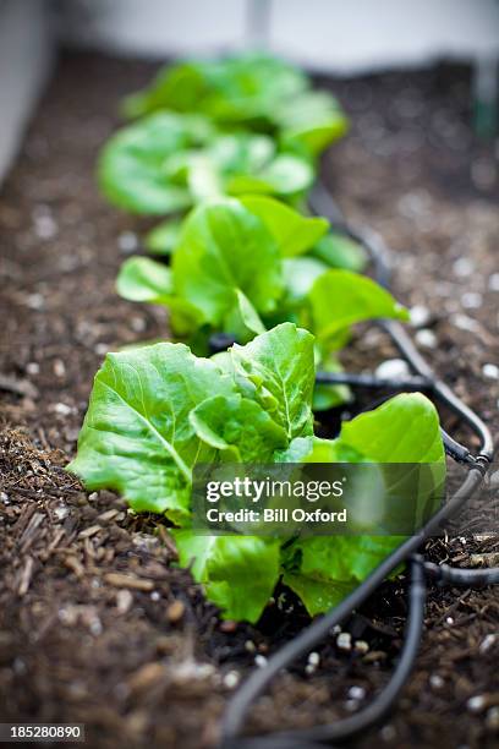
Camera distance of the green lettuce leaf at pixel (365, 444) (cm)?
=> 40.7 cm or so.
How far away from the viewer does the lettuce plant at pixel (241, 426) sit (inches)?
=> Estimated at 16.3 in.
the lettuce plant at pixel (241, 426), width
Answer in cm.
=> I'd say 12.5 cm.
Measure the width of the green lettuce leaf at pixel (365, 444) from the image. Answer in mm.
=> I'd put it at 58 mm.
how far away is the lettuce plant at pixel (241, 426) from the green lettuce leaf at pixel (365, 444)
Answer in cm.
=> About 4.5 cm, straight-line.
